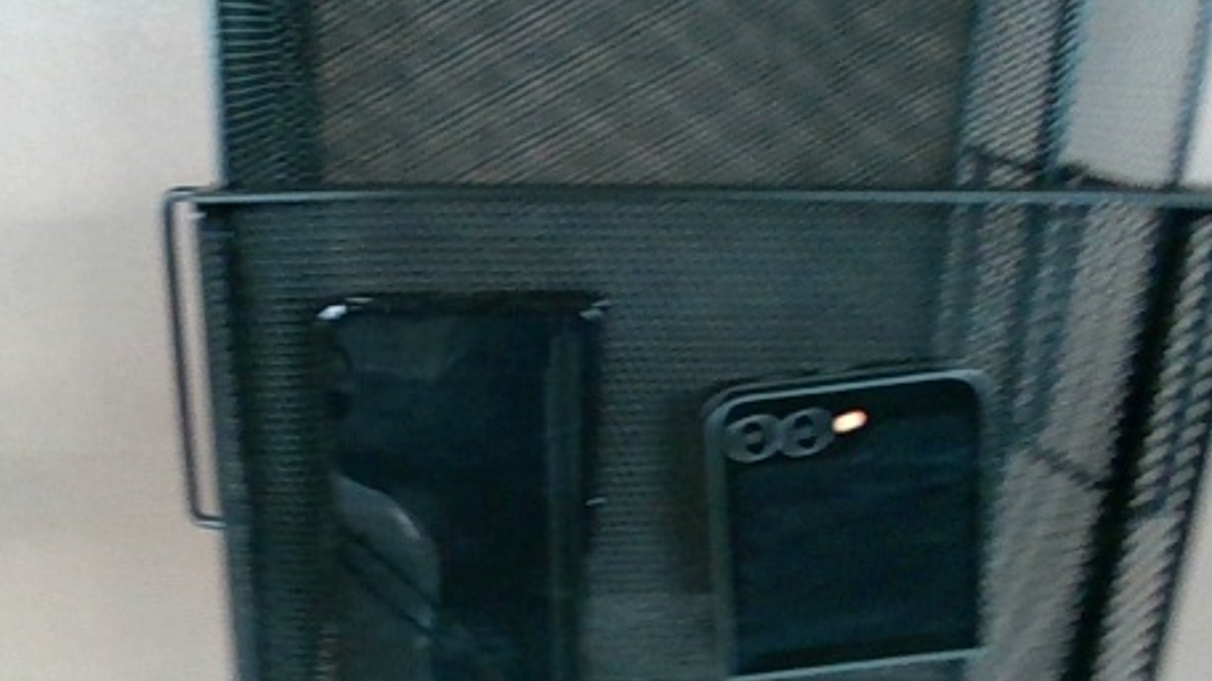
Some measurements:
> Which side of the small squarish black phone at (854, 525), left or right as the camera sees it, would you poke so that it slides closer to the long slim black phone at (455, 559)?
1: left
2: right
2
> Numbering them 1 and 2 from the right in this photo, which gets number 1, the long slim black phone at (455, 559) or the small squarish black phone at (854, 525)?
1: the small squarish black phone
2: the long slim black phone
1
